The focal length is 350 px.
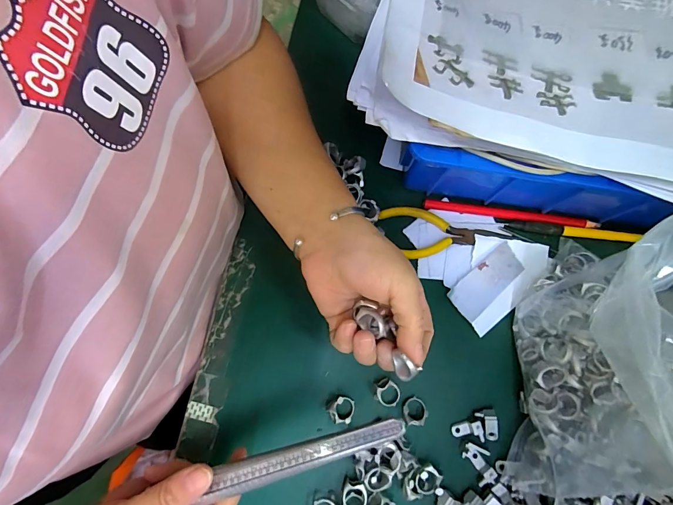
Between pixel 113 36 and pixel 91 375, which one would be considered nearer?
pixel 113 36

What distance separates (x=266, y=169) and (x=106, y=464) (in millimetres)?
356

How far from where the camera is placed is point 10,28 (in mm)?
113

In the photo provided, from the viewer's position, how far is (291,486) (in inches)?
11.50

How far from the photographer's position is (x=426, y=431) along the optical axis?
297 millimetres

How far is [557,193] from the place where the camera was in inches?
11.58

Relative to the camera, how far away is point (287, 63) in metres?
0.27

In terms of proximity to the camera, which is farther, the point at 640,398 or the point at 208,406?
the point at 208,406

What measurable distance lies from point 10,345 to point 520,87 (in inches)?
12.87

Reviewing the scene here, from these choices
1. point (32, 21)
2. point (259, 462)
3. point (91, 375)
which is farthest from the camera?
point (259, 462)

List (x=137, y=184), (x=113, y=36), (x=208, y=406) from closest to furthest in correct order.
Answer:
(x=113, y=36) → (x=137, y=184) → (x=208, y=406)

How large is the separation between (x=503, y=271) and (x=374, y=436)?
0.625ft

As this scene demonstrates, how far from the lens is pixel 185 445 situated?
0.29 metres

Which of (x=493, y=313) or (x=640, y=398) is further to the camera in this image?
(x=493, y=313)

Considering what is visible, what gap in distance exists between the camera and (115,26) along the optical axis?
0.14m

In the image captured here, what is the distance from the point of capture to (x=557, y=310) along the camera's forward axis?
28.5 cm

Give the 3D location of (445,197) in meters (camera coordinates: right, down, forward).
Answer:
(0.104, -0.052, 0.335)

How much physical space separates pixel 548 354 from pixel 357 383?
0.510 feet

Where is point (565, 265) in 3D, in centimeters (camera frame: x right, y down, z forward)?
(20.2, 1.2, 31.1)

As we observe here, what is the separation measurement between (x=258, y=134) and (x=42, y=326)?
16.5 centimetres

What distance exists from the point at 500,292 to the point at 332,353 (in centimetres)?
16.0

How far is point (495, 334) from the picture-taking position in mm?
315

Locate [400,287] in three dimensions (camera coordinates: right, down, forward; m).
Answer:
(0.040, 0.022, 0.222)
